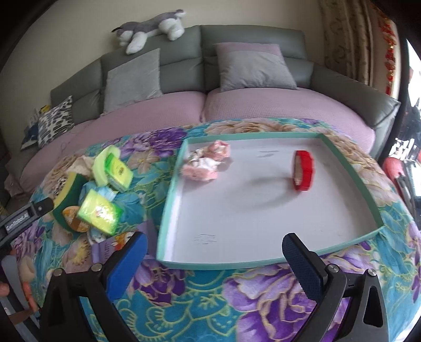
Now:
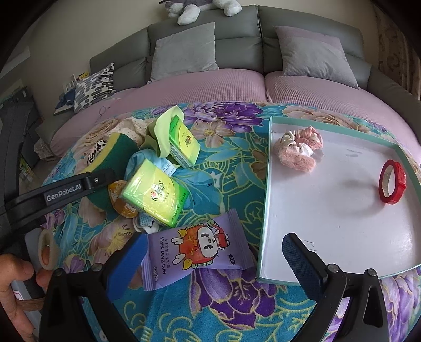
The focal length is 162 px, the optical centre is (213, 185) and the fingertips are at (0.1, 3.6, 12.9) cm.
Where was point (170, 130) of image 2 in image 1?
[105, 166]
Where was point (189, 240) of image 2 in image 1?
[120, 242]
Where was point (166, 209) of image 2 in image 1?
[107, 223]
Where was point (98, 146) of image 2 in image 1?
[60, 182]
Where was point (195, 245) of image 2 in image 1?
[123, 244]
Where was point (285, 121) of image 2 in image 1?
[199, 141]
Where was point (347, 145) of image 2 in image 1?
[262, 147]
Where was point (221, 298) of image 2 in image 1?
[146, 283]
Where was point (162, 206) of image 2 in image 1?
[104, 221]
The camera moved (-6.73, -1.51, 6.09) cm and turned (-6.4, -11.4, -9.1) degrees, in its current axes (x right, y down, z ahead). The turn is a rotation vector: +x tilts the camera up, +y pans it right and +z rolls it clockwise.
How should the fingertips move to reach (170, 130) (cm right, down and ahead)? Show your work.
In image 1: (105, 166)
Lens distortion: too large to triangulate
Depth ≈ 18.6 cm
Right of the camera ≈ -5.3 cm
Down from the camera ≈ -6.8 cm
From the fingertips = (right, down, depth) - fingertips = (-5.3, -6.8, 18.6) - (0.1, 3.6, 12.9) = (-5.4, -10.4, 5.7) cm
Between the fingers? no
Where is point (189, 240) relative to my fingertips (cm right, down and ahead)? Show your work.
In image 1: (120, 242)
Lens distortion: too large to triangulate
Depth ≈ 13.8 cm
Right of the camera ≈ -2.1 cm
Down from the camera ≈ 4.9 cm
From the fingertips = (right, down, depth) - fingertips = (-2.1, 4.9, 13.8) - (0.1, 3.6, 12.9) = (-2.2, 1.3, 0.9) cm
Between the fingers? maybe
